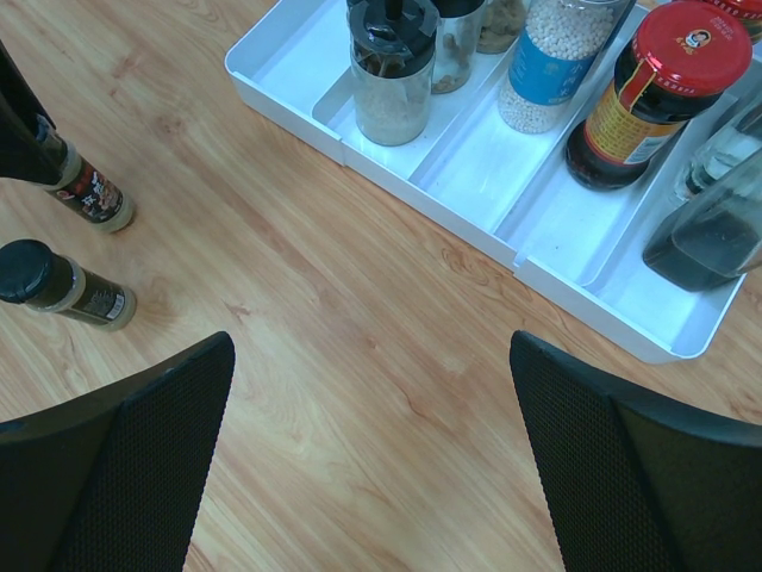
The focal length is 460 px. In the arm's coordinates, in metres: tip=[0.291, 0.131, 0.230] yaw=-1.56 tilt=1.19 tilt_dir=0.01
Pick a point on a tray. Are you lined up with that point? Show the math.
Tray: pixel (476, 167)
Spot straight below the gripper: (377, 401)
Error right in the picture ≈ 0.088 m
Error up in the picture ≈ 0.197 m
Picture right, in the arm's axes = (cos(yaw), sin(yaw)) = (cos(-1.56), sin(-1.56)) = (0.011, -1.000)
Picture up, in the arm's axes = (-sin(yaw), cos(yaw)) = (1.000, 0.011)
Move = error right × picture right + error up × picture up = 0.088 × (0.011, -1.000) + 0.197 × (1.000, 0.011) = (0.198, -0.086) m
Target = tip + move = (0.291, 0.131) + (0.198, -0.086) = (0.489, 0.045) m
Length of the move = √(0.198² + (-0.086)²) = 0.216 m
Lined up (within 0.02 m)? 0.216 ≥ 0.02, so no
